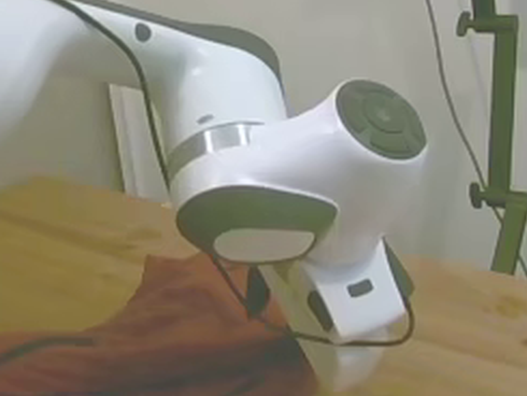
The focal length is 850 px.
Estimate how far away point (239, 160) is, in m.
0.56
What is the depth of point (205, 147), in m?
0.57
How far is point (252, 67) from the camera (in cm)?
62.3
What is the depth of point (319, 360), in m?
0.69
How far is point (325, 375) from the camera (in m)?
0.69
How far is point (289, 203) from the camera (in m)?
0.56
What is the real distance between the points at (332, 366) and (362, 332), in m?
0.06
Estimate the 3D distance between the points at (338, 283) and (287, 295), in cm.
9.3
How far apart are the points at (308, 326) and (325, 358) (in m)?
0.03
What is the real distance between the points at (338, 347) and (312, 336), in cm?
5.3
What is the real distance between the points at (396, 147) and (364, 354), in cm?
19.6
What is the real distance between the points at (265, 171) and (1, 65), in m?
0.20
